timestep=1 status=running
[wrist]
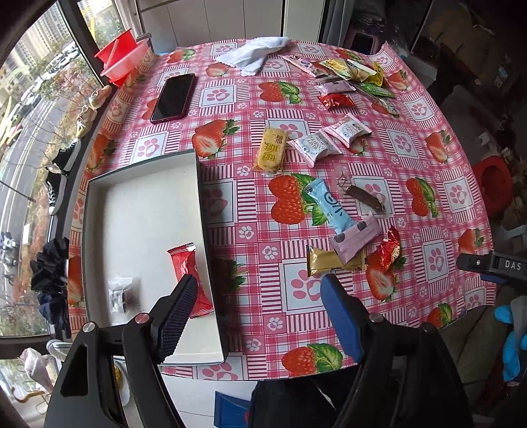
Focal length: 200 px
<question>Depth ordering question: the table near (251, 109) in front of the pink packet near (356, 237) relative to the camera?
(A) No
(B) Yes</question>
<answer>(A) No</answer>
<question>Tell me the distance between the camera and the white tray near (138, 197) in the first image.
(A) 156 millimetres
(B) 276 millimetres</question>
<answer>(B) 276 millimetres</answer>
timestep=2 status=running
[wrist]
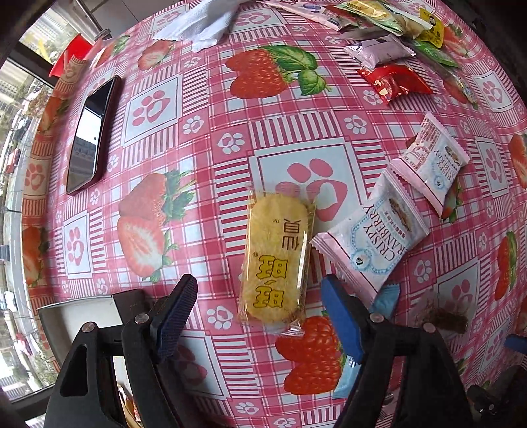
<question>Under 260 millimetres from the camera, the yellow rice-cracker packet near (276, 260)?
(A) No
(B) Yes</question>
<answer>(B) Yes</answer>
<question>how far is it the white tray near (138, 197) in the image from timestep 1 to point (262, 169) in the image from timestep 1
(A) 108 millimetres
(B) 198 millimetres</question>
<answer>(B) 198 millimetres</answer>
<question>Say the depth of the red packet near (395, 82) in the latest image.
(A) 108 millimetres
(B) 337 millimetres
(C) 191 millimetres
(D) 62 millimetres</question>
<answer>(A) 108 millimetres</answer>
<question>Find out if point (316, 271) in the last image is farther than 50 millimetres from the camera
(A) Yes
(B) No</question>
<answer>(A) Yes</answer>
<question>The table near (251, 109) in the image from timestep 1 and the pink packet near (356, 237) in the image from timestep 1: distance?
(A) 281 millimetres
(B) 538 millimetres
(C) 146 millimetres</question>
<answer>(A) 281 millimetres</answer>
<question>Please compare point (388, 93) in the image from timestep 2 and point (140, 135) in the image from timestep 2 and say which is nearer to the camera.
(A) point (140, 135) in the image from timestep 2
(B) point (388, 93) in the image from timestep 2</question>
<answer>(B) point (388, 93) in the image from timestep 2</answer>
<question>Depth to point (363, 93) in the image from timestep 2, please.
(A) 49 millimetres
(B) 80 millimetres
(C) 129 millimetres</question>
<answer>(C) 129 millimetres</answer>
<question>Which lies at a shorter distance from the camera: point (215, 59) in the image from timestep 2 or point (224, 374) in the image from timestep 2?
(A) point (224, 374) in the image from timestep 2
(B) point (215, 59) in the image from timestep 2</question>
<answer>(A) point (224, 374) in the image from timestep 2</answer>
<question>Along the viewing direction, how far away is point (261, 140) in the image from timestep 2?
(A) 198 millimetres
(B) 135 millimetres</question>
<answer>(B) 135 millimetres</answer>
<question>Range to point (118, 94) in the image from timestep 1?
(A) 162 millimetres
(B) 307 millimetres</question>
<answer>(B) 307 millimetres</answer>
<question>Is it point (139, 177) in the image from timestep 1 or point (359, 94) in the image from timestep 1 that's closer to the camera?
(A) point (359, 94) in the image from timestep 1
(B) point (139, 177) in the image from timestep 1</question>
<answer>(B) point (139, 177) in the image from timestep 1</answer>
